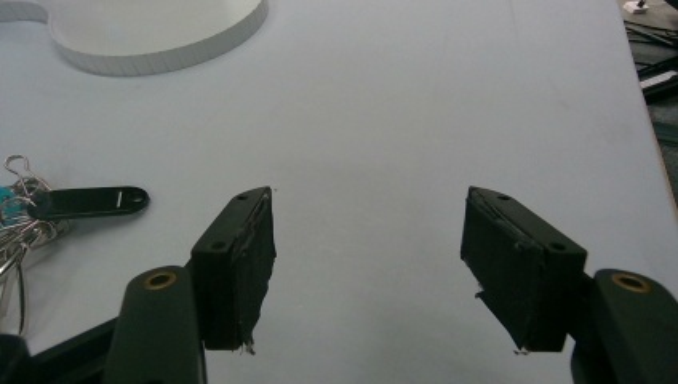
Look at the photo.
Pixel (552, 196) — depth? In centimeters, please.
17.2

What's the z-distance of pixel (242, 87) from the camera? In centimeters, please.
23.1

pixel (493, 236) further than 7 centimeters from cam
Yep

